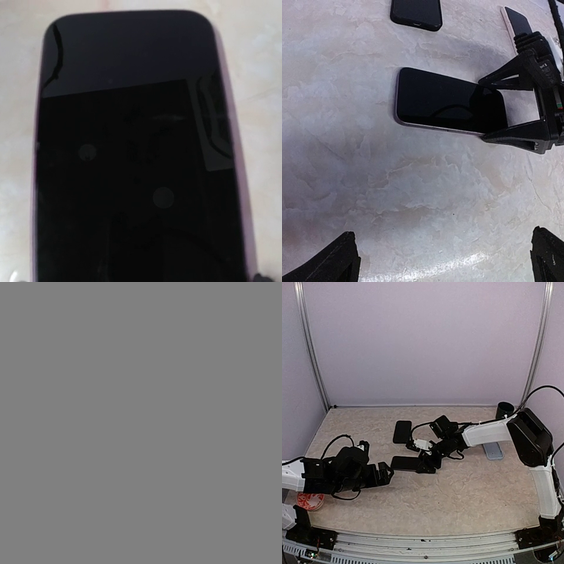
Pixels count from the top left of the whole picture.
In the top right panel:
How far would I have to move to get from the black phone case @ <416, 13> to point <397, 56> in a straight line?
0.082 m
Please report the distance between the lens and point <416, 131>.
0.217 m
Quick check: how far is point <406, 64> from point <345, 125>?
0.104 m
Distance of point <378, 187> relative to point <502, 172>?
0.151 m
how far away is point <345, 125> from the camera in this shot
0.191 m
